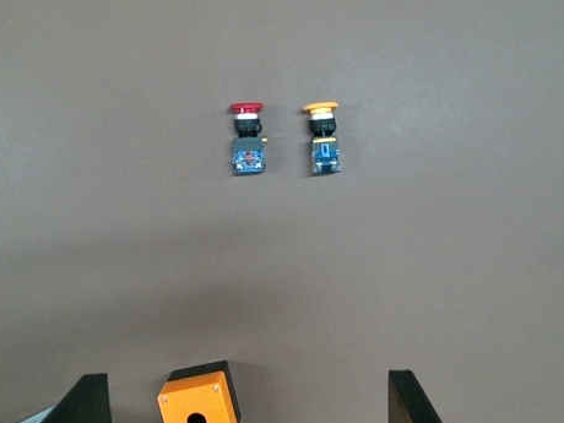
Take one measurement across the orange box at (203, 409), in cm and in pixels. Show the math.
Real span ≈ 8.4 cm
Edges: (163, 420), (237, 401)
Apparent span = √((237 - 163)² + (420 - 401)²) = 76 px
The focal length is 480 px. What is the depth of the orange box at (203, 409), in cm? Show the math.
Depth = focal length × real span / apparent span = 480 × 8.4 / 76 = 53.1 cm
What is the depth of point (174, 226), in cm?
56.2
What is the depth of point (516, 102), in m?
0.54
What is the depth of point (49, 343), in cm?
58.0
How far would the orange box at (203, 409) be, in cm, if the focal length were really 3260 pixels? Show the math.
Depth = focal length × real span / apparent span = 3260 × 8.4 / 76 = 360.3 cm
